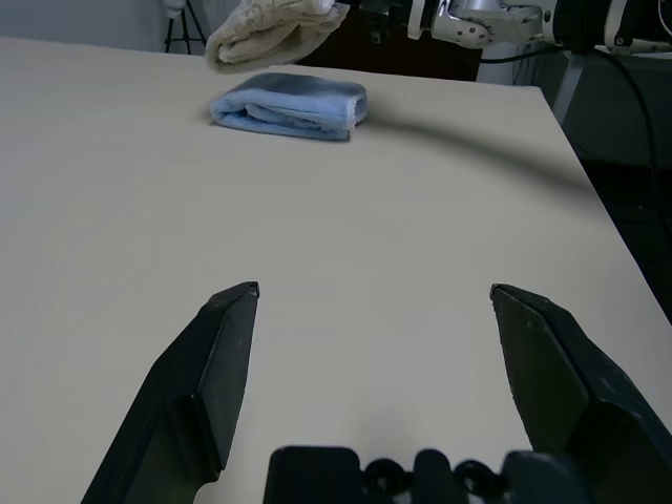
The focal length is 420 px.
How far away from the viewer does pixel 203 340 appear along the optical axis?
0.285ft

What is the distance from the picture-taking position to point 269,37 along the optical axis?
0.45 meters

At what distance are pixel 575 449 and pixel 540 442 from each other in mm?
11

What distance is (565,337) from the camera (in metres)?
0.09

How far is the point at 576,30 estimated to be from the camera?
0.35 meters

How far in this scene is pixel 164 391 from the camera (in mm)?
74

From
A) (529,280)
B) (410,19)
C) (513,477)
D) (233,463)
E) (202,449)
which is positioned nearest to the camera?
(513,477)

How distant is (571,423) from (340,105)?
1.483ft

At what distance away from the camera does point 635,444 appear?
0.07m

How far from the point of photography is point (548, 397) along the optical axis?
85 mm

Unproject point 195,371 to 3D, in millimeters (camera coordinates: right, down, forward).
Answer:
(-27, 22, 79)

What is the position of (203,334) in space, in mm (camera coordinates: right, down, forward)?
(-29, 17, 89)

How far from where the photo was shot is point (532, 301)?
0.10 m

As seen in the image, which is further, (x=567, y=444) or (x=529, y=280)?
(x=529, y=280)

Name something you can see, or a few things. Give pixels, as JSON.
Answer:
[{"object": "blue towel", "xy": [293, 106]}]

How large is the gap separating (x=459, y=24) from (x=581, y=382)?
1.381 ft

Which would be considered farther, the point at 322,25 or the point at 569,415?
the point at 322,25

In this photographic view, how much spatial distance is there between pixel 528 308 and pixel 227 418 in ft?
0.24
